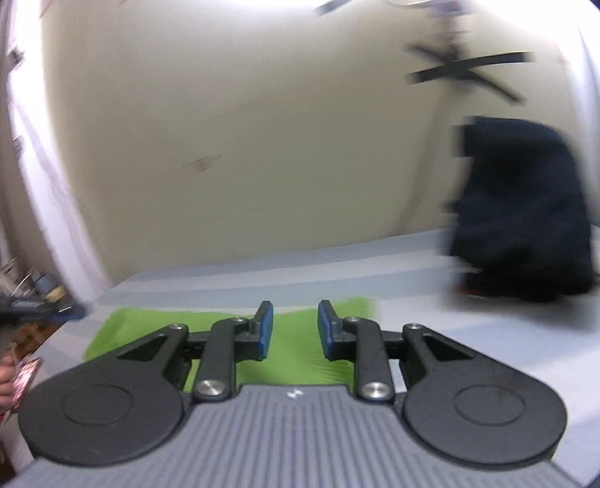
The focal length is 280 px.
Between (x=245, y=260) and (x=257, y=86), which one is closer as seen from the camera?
(x=257, y=86)

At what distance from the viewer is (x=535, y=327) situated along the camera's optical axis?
166 millimetres

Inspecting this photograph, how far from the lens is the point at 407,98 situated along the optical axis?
1.135 feet

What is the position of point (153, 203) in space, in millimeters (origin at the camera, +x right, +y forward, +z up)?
(-349, 573, 105)

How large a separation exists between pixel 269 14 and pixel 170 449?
1.722 ft

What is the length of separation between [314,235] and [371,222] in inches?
4.04

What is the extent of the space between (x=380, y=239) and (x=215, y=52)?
44.4 cm

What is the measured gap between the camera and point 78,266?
24.49 inches

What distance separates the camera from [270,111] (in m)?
0.41

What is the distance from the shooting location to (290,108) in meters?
0.40

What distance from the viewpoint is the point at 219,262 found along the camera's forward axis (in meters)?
0.58

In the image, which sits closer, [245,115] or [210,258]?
[245,115]

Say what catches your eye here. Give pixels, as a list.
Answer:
- patterned sleeve (23, 380)

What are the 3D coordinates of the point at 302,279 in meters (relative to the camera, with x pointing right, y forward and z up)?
(-0.003, 0.397, -0.044)

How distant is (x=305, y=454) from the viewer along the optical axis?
0.130 ft

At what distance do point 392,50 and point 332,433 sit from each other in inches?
17.56

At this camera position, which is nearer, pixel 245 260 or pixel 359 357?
pixel 359 357

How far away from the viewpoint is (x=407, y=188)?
400 millimetres
